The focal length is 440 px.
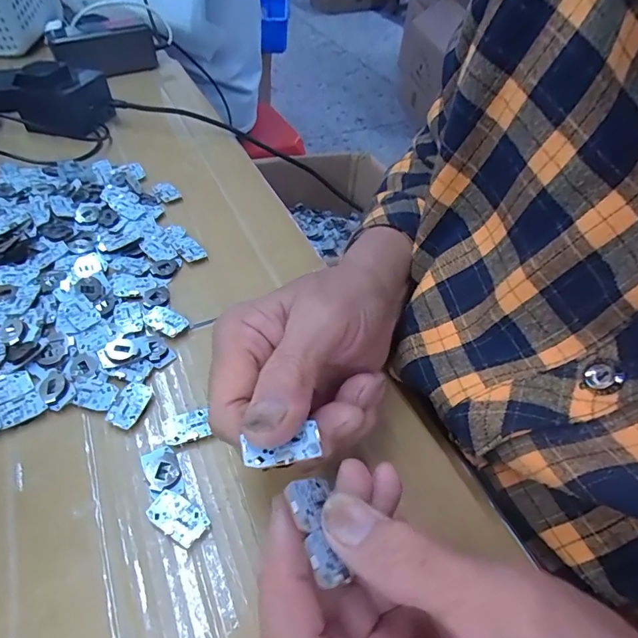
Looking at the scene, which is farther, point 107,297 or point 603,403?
point 107,297

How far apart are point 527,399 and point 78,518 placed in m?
0.22

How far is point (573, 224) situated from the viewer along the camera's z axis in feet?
0.66

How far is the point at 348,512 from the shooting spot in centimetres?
14.5

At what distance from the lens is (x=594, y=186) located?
195 mm

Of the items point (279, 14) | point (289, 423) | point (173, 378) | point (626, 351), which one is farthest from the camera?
point (279, 14)

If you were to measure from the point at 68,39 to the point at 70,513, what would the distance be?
60.6cm

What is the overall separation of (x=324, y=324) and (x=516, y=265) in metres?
0.10

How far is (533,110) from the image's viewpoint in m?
0.22

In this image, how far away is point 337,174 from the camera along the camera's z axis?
32.42 inches

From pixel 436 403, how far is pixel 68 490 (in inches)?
7.63

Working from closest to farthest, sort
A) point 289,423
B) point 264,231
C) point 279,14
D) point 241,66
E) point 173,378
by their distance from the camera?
point 289,423
point 173,378
point 264,231
point 241,66
point 279,14

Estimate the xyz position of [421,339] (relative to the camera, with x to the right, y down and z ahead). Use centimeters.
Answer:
(5.5, 1.3, 24.7)

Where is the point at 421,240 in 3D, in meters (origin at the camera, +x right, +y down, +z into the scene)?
(0.060, -0.046, 0.275)

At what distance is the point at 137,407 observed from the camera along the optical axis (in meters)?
0.24

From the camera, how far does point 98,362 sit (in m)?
0.26

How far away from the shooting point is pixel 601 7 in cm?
19.1

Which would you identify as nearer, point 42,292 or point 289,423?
point 289,423

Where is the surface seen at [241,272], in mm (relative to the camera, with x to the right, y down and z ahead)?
(-62, -35, 341)

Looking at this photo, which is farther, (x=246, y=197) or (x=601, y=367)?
(x=246, y=197)

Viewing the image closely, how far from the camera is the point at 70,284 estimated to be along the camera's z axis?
29.5 cm

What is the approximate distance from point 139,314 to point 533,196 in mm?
238
